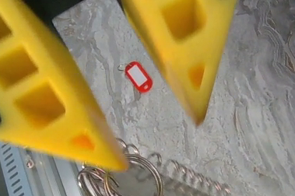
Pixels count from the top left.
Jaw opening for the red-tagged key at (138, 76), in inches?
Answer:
0.9
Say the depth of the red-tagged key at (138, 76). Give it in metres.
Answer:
0.388
